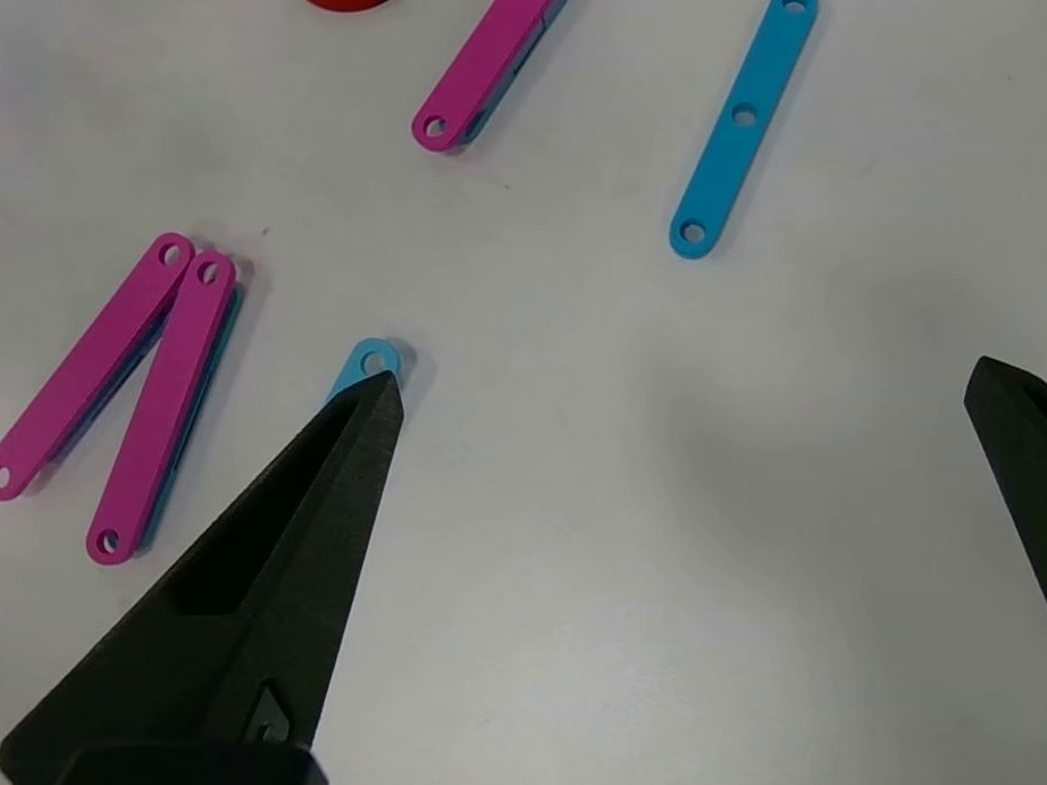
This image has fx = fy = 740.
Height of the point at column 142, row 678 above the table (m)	0.202
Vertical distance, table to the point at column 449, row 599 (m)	0.000
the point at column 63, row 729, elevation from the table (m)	0.207
